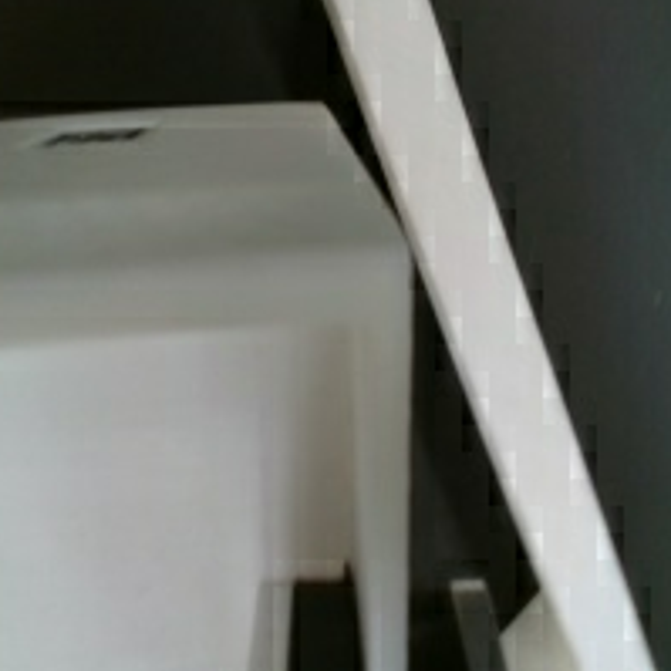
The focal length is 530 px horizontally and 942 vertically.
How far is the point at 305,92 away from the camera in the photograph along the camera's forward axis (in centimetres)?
16.7

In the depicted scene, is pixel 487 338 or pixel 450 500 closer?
pixel 487 338

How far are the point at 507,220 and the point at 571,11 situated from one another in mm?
41

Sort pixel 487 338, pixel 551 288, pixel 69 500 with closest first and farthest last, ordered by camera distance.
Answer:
pixel 69 500, pixel 487 338, pixel 551 288

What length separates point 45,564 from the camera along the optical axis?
132 mm

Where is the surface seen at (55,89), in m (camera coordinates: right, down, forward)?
(-0.083, -0.041, 0.158)

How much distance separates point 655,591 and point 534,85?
0.123m

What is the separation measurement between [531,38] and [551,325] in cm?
5.5

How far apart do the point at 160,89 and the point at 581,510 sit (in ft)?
0.485

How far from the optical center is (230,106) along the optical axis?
16.4cm

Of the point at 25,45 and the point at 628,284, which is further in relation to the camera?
the point at 628,284

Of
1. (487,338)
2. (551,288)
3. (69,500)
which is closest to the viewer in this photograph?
(69,500)

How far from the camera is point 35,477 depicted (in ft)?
0.427

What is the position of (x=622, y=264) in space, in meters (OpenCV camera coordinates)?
(0.099, -0.014, 0.185)

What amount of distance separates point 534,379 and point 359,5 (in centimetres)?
7.8

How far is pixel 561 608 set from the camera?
171 millimetres

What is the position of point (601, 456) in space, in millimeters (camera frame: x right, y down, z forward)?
(97, 25, 196)

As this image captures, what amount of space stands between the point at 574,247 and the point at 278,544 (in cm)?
11.6

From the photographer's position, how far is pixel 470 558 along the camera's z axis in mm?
197

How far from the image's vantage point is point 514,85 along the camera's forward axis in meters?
0.171

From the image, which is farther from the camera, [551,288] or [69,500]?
[551,288]

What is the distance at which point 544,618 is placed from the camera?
0.644 feet

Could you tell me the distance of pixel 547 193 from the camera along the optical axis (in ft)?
0.584
